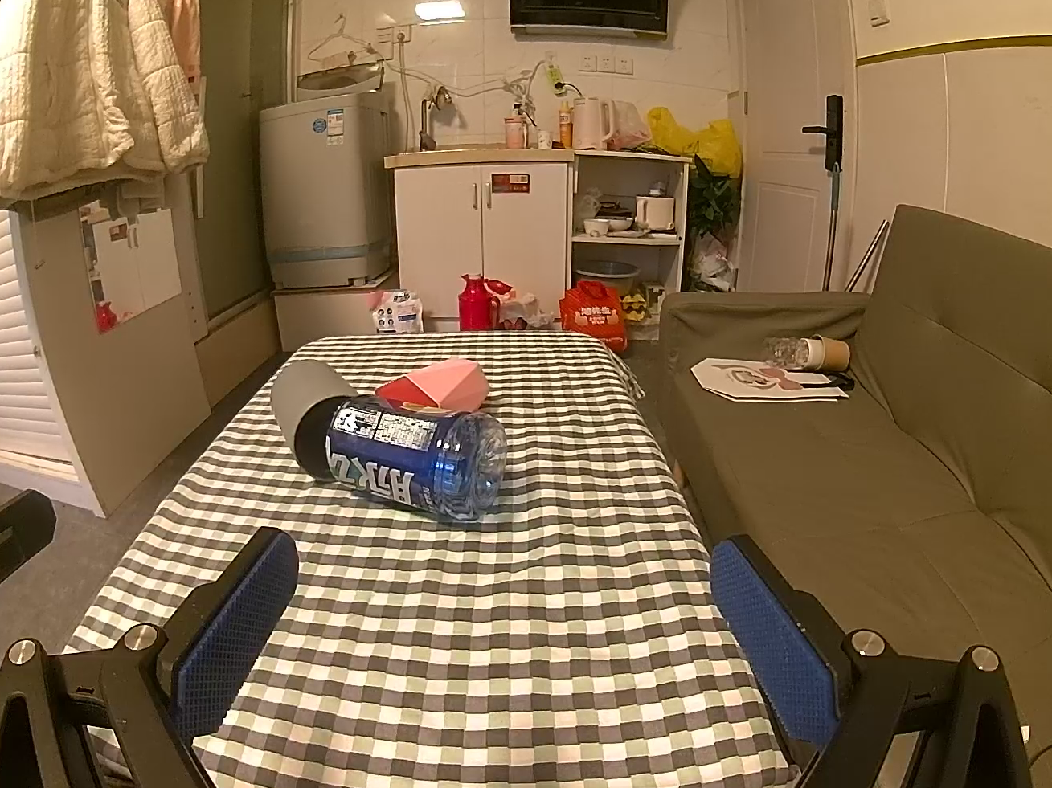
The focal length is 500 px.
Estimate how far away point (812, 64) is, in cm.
117.4
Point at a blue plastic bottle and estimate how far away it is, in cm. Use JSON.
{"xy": [437, 461], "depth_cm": 29.1}
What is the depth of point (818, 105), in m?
1.21
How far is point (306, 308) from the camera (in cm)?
196.1
